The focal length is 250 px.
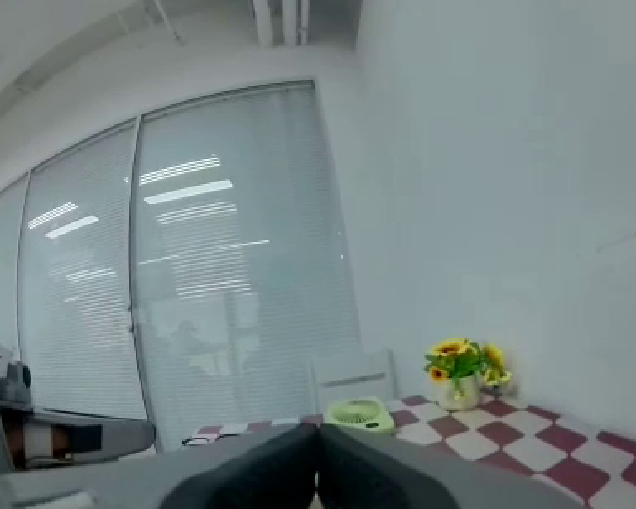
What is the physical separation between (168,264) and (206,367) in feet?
1.763

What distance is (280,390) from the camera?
100.1 cm

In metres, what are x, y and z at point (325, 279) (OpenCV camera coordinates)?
(0.034, 0.111, 1.125)

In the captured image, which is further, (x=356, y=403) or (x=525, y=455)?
(x=356, y=403)

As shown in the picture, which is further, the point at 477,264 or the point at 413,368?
the point at 413,368

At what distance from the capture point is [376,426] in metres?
0.401

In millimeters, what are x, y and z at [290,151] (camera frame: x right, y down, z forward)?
(-139, -535, 1281)

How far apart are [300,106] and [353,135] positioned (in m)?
0.357

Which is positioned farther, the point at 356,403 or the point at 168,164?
the point at 168,164

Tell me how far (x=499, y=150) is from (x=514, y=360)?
0.474 meters

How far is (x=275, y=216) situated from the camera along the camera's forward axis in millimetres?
1193

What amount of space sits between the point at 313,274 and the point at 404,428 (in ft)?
2.572

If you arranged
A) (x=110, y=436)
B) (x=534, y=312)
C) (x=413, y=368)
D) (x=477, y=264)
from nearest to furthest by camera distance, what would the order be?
(x=110, y=436) < (x=534, y=312) < (x=477, y=264) < (x=413, y=368)

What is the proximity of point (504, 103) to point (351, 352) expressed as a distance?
1012 mm

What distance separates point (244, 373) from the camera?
1.017m

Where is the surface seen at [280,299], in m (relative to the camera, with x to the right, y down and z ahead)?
(-0.168, 0.198, 1.100)

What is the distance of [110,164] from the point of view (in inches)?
50.45

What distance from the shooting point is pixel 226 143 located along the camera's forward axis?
129.6 centimetres

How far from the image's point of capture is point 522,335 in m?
0.429

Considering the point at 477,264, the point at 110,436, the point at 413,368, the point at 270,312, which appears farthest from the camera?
the point at 270,312

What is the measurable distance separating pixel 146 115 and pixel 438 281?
1860 mm

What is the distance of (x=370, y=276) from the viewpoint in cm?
110.4

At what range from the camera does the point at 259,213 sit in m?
1.197
